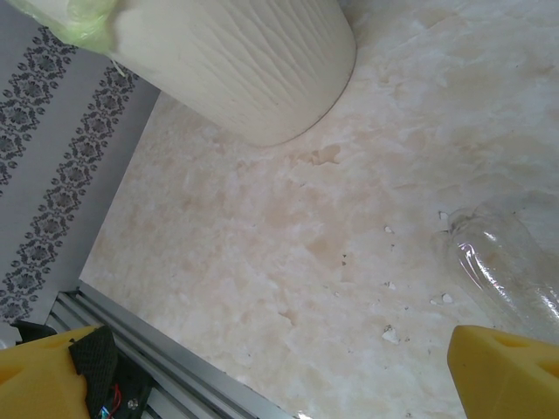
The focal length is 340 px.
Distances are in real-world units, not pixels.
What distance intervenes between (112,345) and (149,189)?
59.7cm

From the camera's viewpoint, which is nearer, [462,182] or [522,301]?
[522,301]

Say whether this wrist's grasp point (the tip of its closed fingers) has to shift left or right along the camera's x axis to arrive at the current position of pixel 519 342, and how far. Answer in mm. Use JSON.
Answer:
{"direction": "right", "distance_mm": 55}

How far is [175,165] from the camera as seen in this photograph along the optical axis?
0.622 meters

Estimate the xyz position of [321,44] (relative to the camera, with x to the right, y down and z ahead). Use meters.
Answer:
(0.047, -0.187, 0.380)

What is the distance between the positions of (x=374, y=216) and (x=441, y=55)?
0.192m

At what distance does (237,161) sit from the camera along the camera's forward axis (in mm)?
517

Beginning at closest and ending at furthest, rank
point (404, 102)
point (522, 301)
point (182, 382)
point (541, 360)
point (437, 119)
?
point (541, 360) → point (522, 301) → point (437, 119) → point (404, 102) → point (182, 382)

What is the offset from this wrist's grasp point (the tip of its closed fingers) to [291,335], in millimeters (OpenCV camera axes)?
(11, 91, 262)

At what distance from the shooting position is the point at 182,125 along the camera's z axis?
66.3cm

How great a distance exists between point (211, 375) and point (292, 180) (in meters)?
0.255

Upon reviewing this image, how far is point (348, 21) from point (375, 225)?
31.1cm

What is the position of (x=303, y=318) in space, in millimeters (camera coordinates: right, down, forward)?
(24, 108, 354)

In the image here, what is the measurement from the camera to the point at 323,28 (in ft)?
1.229

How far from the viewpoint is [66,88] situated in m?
0.704

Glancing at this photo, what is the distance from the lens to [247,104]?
1.270 ft

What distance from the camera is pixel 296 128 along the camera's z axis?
439 millimetres

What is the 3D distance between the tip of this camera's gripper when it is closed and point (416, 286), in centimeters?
23.8

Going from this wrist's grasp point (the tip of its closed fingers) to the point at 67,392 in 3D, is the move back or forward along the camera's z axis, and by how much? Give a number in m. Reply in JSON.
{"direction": "back", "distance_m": 0.018}

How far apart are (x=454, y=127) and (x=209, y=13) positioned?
248mm

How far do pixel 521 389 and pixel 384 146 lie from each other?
327 mm

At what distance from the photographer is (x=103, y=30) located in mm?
289

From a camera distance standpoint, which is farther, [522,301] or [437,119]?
[437,119]

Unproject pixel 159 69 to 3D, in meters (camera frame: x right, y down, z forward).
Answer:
(-0.118, -0.141, 0.335)

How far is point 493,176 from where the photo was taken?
0.292 m

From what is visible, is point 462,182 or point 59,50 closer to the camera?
point 462,182

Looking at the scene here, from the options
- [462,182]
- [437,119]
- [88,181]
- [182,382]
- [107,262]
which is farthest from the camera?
[88,181]
